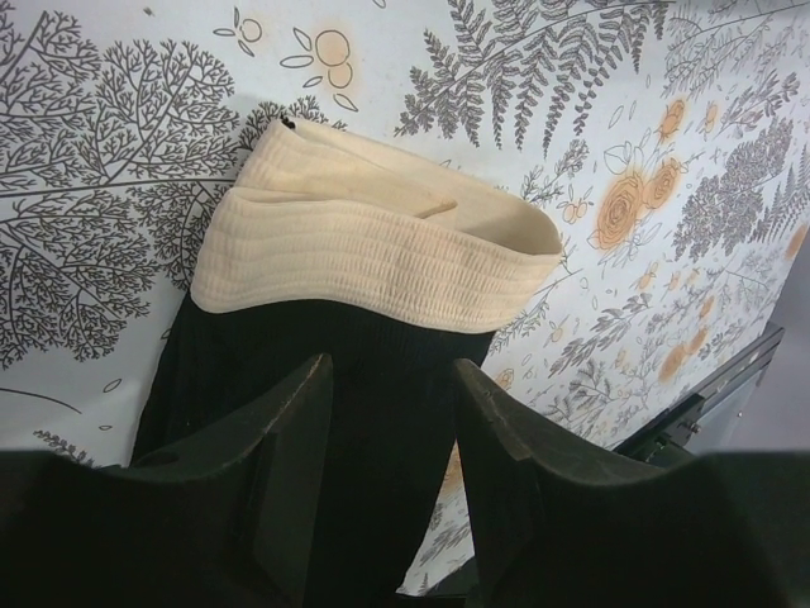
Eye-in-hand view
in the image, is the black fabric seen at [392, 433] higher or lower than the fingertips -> Lower.
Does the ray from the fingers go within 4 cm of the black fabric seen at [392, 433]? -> No.
